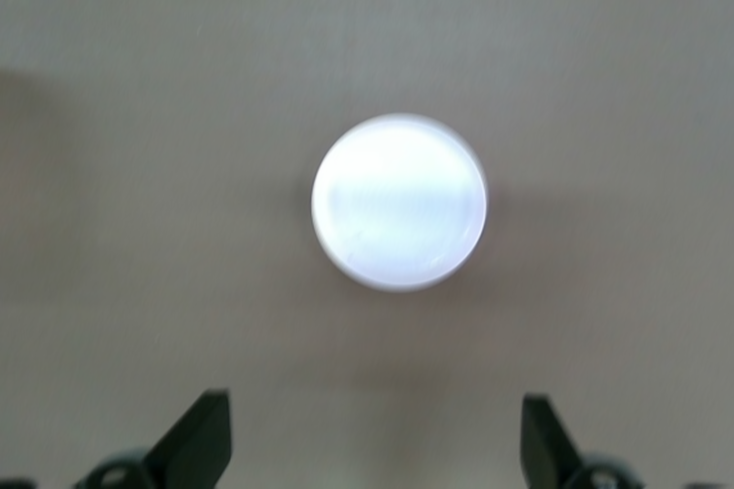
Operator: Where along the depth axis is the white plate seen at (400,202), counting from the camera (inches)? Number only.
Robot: 21.4
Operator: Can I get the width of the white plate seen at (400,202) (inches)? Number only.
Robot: 7.3
